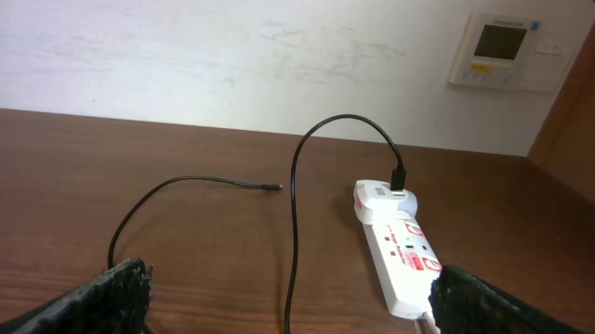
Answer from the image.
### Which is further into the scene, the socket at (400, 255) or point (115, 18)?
The farther one is point (115, 18).

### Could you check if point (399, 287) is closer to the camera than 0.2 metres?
nope

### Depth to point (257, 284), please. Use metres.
About 0.295 metres.

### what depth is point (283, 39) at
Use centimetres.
The depth is 54.0 centimetres.

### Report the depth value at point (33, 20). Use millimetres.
About 515 millimetres.

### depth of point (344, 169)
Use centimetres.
Estimated at 52.5 centimetres.

